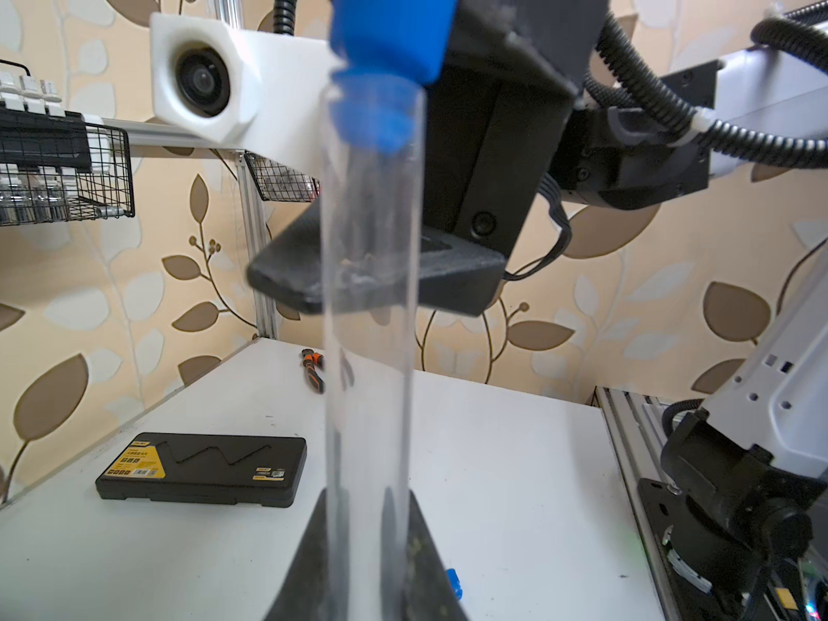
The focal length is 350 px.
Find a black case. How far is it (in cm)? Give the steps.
Pixel: (169, 467)
Endpoints: (109, 466), (301, 472)
Span in pixels = sqrt((301 - 109)**2 + (472 - 466)**2) = 192 px
Physical span ~ 24.4 cm
Distance from the camera = focal length * physical span / span in pixels = 350 * 24.4 / 192 = 44.5 cm
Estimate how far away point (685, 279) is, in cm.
52.9
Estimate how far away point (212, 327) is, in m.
0.724
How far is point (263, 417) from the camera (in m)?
0.561
